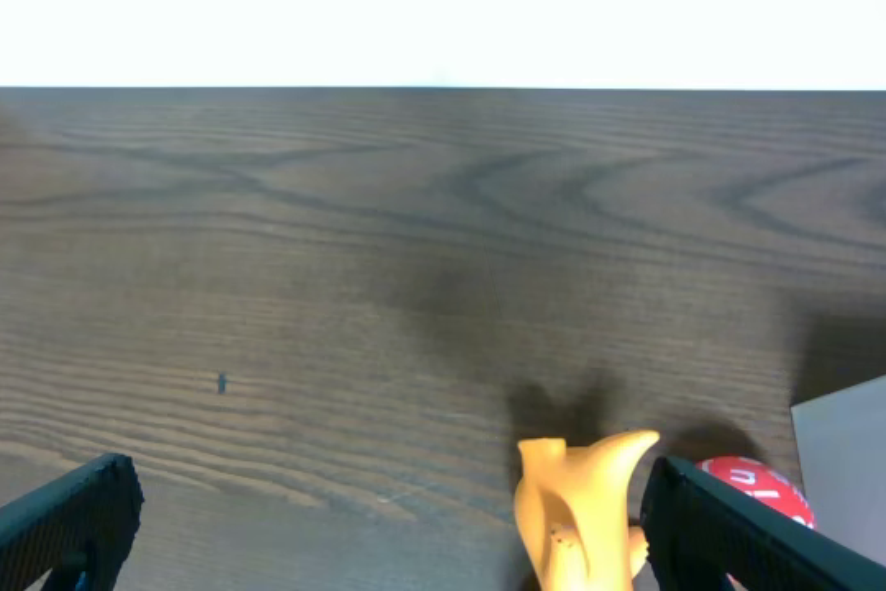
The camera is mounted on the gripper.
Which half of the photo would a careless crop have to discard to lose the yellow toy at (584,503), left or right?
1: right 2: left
1
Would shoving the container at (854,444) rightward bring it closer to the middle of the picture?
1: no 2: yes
1
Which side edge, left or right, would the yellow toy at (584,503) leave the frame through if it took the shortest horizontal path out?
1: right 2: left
1
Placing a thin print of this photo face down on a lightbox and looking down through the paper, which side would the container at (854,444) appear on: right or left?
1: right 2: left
2
